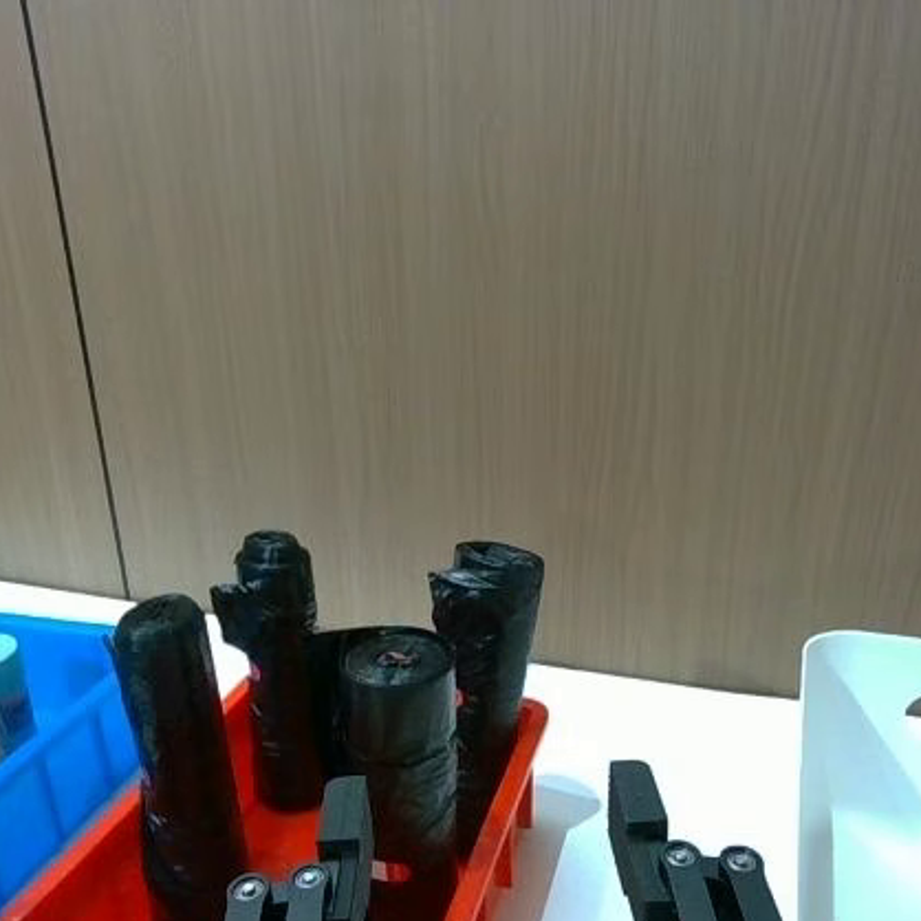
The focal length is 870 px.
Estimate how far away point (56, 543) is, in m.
0.768
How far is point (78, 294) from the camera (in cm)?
67.2
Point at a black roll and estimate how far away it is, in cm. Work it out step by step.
Location: (192, 831)
Endpoints: (145, 772), (230, 760)
Apparent size = sqrt((230 - 145)^2 + (772 - 760)^2) = 86 px
Real size: about 3.7 cm
Distance = focal length * real size / apparent size = 870 * 3.7 / 86 = 37.4 cm
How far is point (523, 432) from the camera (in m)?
0.600
